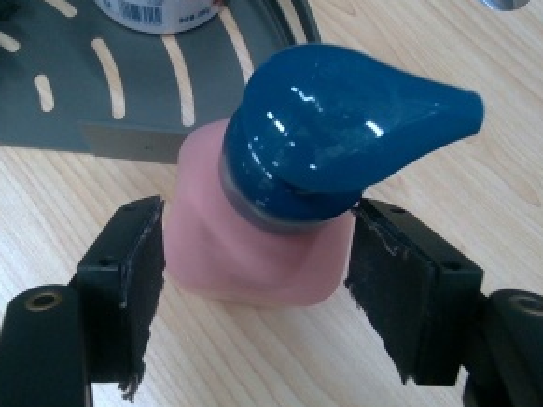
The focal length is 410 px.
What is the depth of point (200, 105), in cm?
23.7
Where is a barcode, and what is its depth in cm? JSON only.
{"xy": [142, 14], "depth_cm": 22.8}
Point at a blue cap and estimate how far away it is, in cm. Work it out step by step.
Position in the image: (338, 118)
Opposite edges: (225, 183), (407, 74)
Apparent span = √((407 − 225)² + (183 − 74)²) = 212 px
True span ≈ 4.7 cm
Distance = focal length × true span ÷ apparent span = 410 × 4.7 ÷ 212 = 9.1 cm
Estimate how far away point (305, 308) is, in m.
0.214
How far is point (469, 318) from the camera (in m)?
0.072
